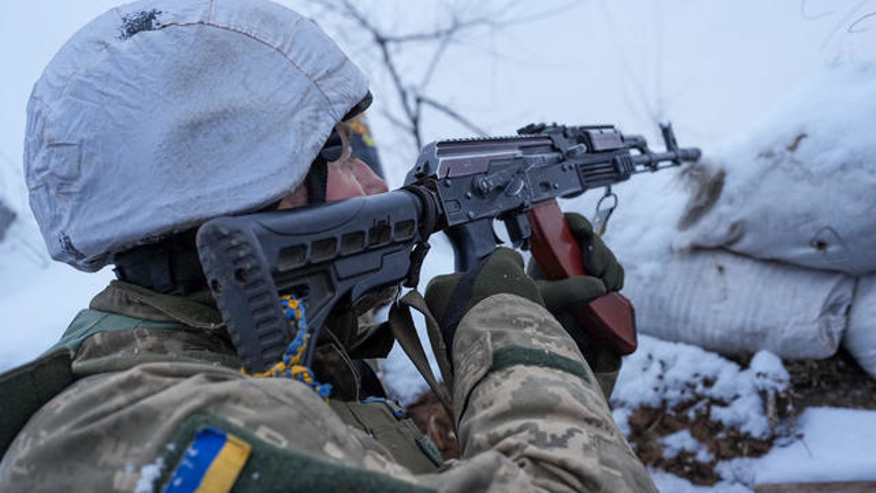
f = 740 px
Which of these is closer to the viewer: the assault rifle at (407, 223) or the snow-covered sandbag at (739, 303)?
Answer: The assault rifle
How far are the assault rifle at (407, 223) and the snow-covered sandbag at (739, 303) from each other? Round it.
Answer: ~78 centimeters
